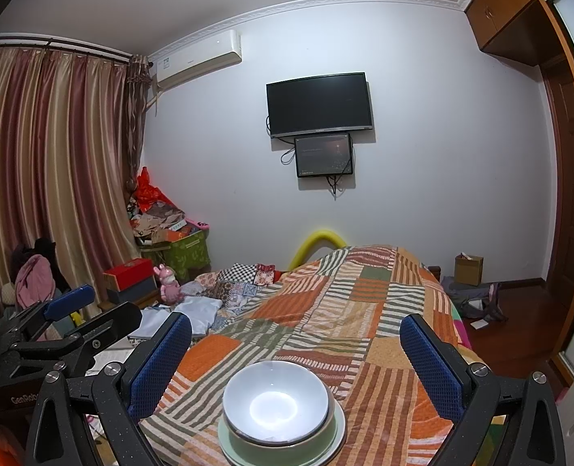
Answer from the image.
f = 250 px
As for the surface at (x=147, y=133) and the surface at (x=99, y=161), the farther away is the surface at (x=147, y=133).
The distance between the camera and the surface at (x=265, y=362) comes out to 34cm.
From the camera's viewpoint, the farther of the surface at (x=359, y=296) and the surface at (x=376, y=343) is the surface at (x=359, y=296).
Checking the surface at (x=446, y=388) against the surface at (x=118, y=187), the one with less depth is the surface at (x=446, y=388).
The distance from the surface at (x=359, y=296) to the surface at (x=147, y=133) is 241cm.
